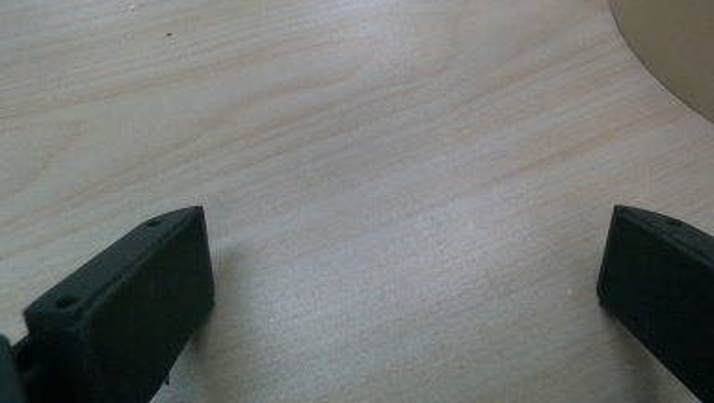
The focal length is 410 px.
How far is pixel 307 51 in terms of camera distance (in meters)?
0.145

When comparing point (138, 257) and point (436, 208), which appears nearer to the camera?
point (138, 257)

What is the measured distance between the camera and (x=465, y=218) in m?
0.120

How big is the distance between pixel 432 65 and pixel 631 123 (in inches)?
2.80

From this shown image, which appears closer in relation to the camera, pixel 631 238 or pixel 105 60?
pixel 631 238

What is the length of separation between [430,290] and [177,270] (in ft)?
0.215

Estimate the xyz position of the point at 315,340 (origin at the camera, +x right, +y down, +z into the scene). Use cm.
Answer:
(-1.1, 3.6, 10.6)

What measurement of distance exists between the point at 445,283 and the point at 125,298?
7.9 cm

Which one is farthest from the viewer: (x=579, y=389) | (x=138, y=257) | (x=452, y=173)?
(x=452, y=173)

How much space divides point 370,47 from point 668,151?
107mm

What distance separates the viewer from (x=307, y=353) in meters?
0.105

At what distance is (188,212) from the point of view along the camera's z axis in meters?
0.084

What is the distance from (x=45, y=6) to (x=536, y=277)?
198 mm

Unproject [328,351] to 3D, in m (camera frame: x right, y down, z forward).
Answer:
(-0.007, 0.039, 0.105)

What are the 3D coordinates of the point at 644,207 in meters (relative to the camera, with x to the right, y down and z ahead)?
(0.090, 0.002, 0.124)

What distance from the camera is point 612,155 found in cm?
13.0

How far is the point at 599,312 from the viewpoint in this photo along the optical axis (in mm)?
110

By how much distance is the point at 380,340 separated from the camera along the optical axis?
10.6 centimetres

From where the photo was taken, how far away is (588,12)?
15.6 centimetres

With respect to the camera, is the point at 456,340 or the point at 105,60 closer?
the point at 456,340

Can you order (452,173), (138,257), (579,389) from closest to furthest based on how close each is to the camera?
(138,257) → (579,389) → (452,173)

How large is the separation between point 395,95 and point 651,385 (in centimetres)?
11.0

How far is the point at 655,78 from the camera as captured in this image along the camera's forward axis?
0.144 m
